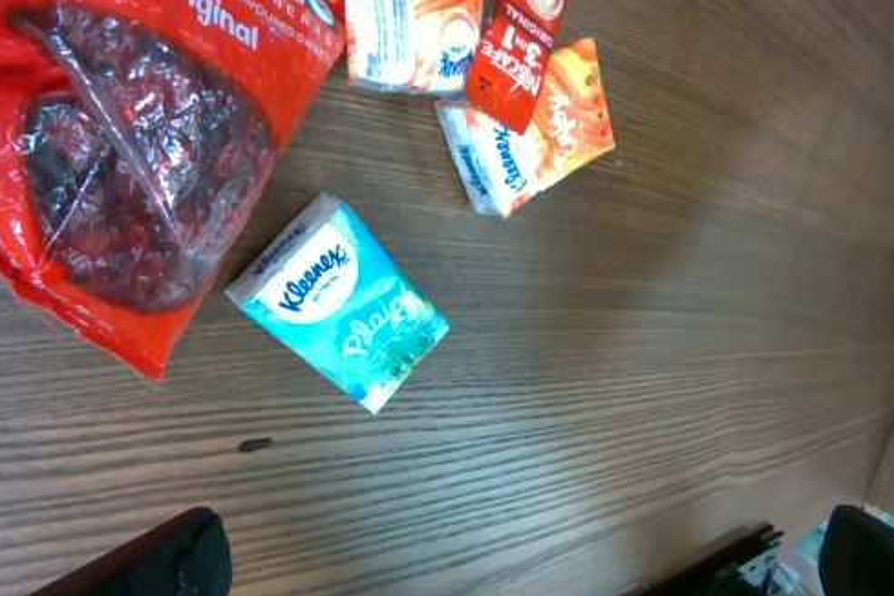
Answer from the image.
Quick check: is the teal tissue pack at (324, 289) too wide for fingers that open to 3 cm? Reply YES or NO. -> YES
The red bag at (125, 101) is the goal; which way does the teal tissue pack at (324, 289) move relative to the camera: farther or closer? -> closer
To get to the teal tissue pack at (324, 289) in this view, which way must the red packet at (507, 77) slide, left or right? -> left
